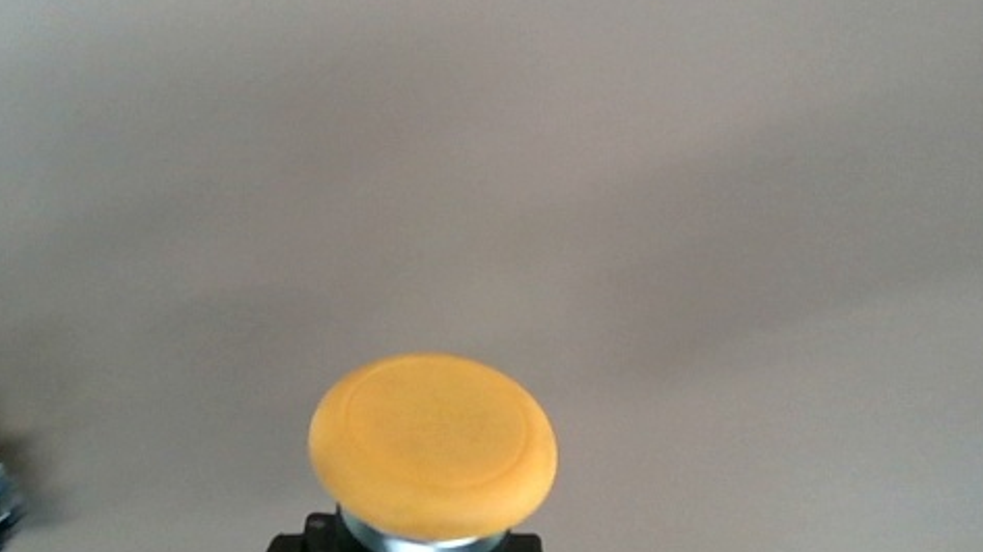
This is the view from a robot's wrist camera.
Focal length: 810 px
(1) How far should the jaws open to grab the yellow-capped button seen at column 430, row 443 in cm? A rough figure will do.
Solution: 4
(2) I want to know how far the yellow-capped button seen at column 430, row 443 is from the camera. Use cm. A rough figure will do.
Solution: 12
